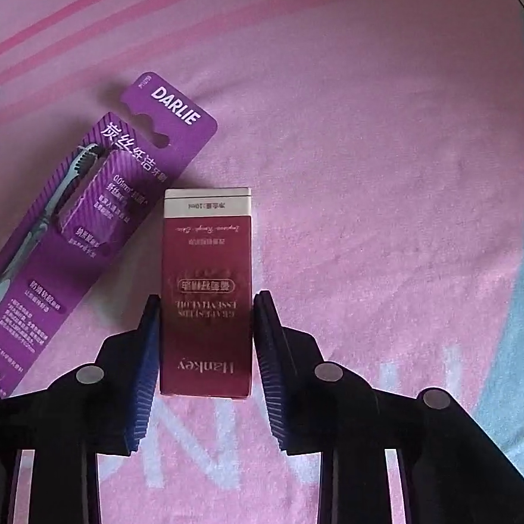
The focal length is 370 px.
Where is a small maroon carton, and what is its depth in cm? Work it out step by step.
Location: (205, 288)
Edge pixels: (205, 396), (209, 189)
Size in the image = √((209 − 205)² + (396 − 189)²) = 207 px
True size ≈ 6.7 cm
Depth = focal length × true size / size in the image = 370 × 6.7 / 207 = 12.0 cm
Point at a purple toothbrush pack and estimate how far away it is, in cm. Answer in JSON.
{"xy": [102, 191], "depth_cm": 14.2}
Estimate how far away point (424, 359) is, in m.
0.115
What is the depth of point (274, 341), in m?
0.091
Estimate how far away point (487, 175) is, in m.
0.128
